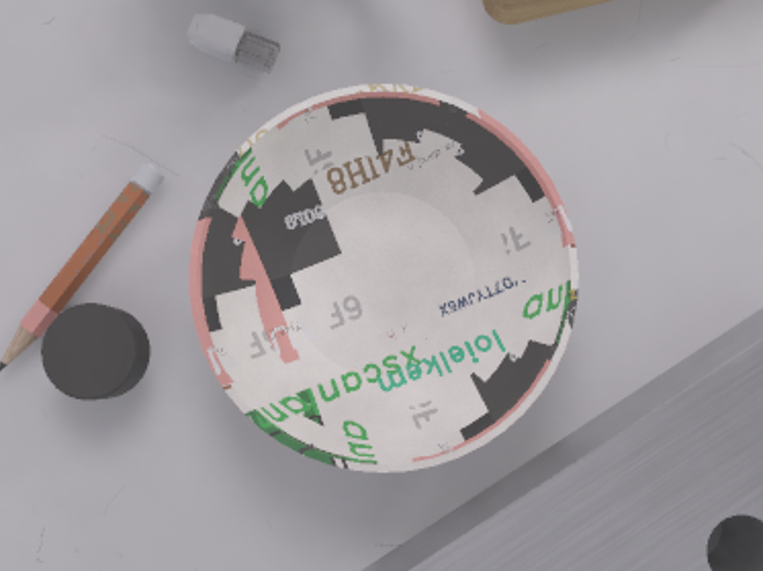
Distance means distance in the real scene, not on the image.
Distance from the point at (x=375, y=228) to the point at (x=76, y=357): 13 cm
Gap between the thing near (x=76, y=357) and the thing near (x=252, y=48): 11 cm
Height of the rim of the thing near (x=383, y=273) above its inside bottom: 4 cm
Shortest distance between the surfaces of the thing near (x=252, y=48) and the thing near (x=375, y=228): 4 cm
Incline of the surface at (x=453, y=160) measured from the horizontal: 48°
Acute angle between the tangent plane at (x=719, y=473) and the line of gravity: 90°
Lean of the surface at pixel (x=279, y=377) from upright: 41°
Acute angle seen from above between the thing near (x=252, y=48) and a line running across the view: 21°
